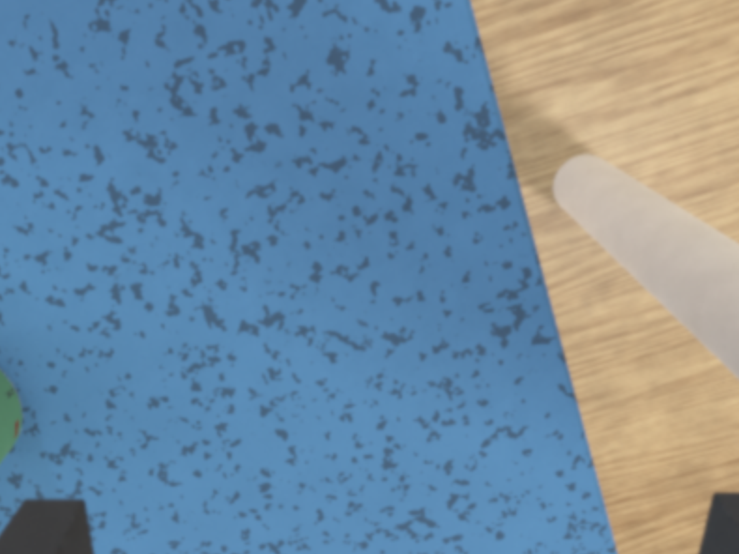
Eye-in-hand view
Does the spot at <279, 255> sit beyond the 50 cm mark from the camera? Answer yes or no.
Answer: no
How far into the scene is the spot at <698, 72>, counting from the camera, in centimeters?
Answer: It's 100.1 cm away.
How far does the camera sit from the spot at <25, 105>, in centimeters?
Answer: Depth: 22.1 cm.
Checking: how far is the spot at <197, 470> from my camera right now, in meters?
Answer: Somewhere near 0.272 m.
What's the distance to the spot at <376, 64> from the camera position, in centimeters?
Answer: I'd estimate 21.9 cm.
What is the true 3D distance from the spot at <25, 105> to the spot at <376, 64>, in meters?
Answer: I'd say 0.111 m.
